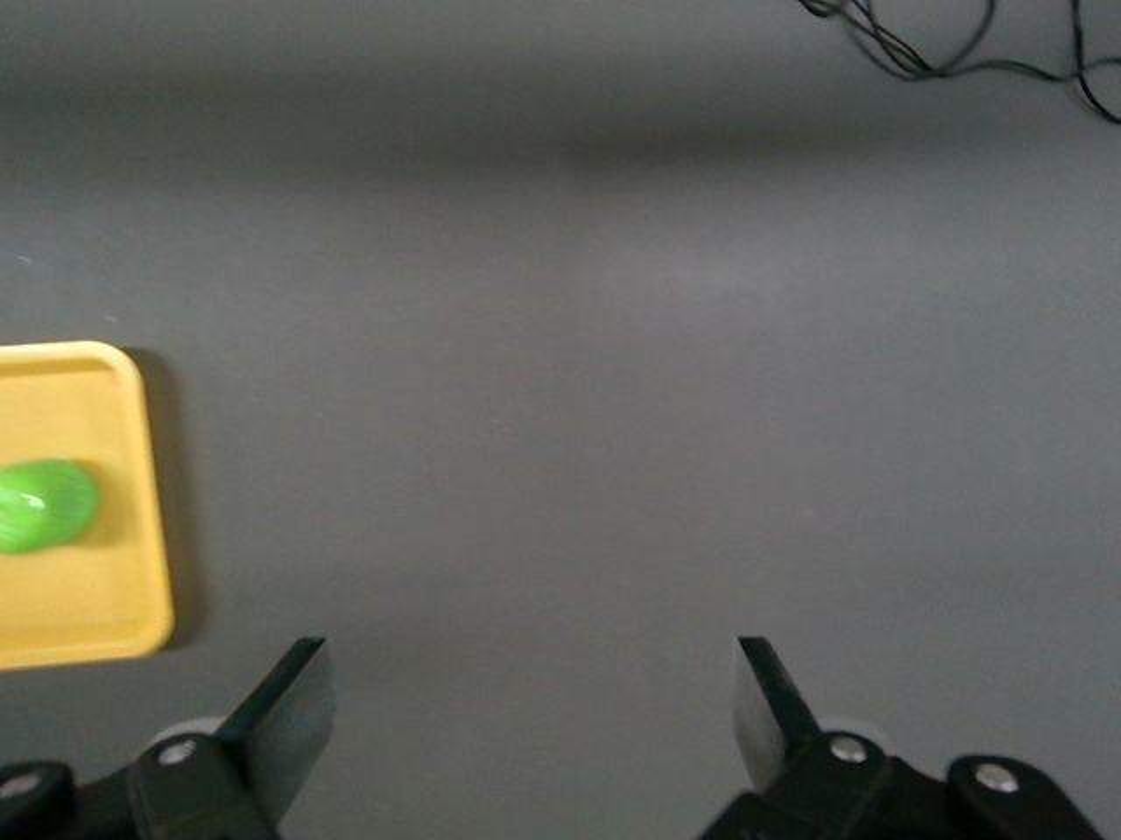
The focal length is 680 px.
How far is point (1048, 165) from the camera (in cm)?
60.0
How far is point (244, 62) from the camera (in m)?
0.556
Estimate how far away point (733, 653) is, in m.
0.624
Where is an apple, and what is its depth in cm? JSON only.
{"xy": [44, 504], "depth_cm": 51.9}
